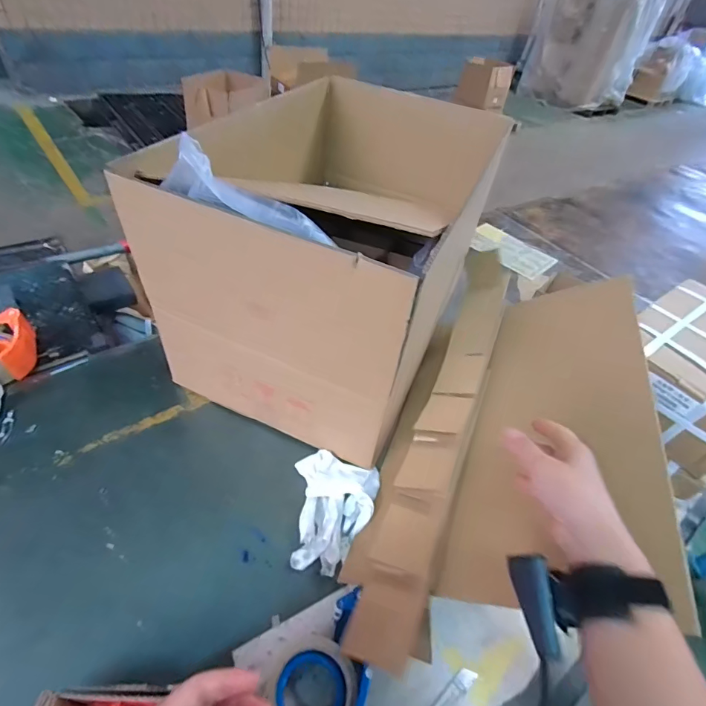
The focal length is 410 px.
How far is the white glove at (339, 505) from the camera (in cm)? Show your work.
Opposite edges: (329, 451), (329, 577)
True size ≈ 18.6 cm
Size in pixels = 577 − 451 = 126 px
Distance from the camera = focal length × true size / size in pixels = 410 × 18.6 / 126 = 60.5 cm
